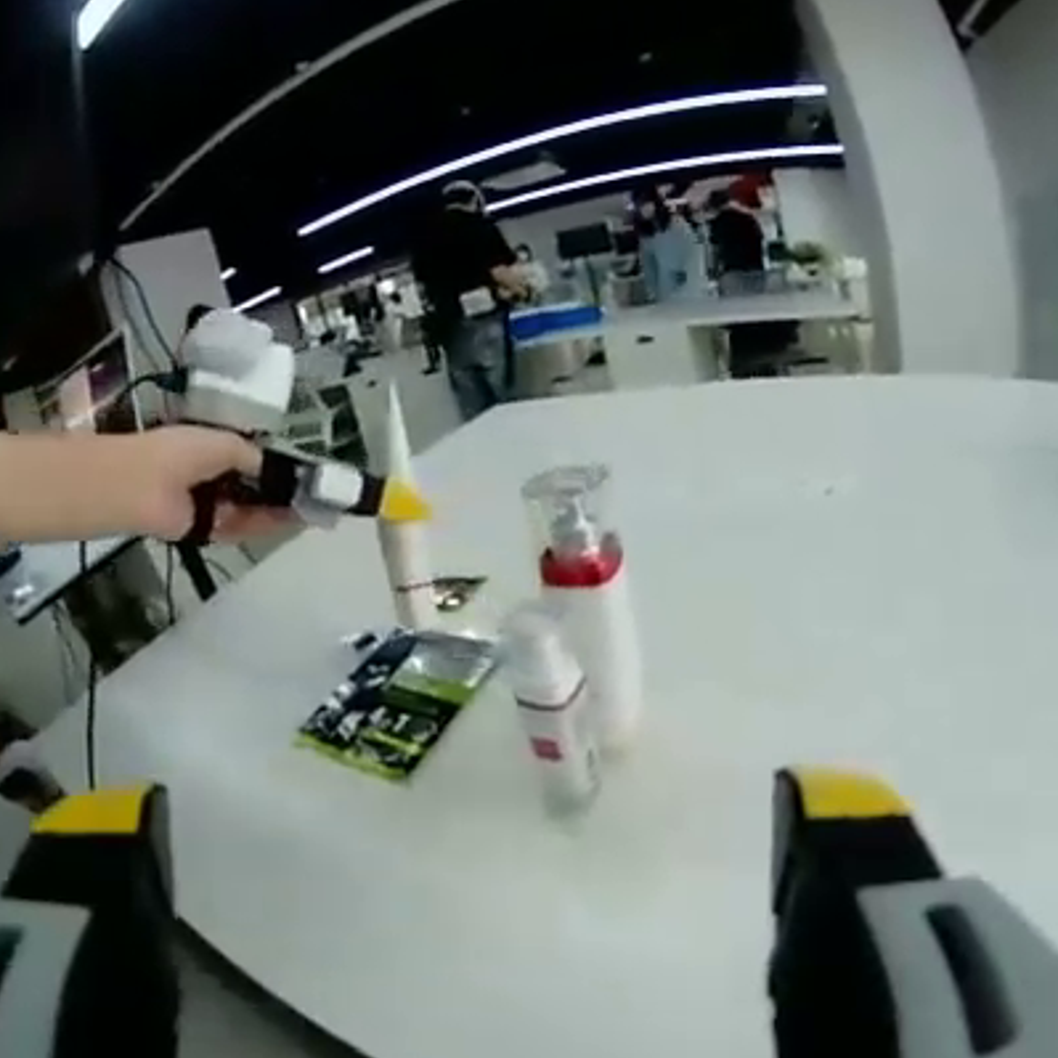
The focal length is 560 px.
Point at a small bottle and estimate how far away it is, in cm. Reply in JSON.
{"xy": [547, 685], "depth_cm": 24.0}
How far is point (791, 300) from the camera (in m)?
2.33
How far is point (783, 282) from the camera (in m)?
2.97
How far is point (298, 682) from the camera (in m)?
0.46
